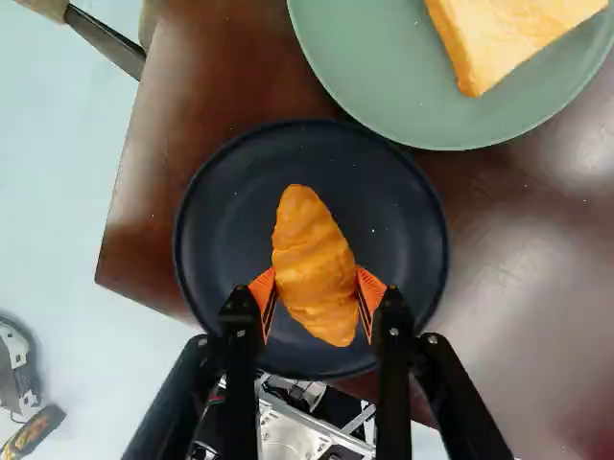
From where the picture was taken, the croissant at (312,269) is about 0.162 m away.
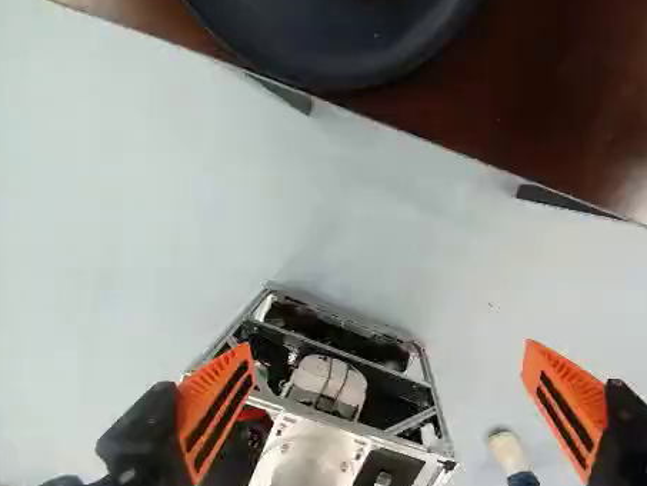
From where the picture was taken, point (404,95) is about 0.292 m away.
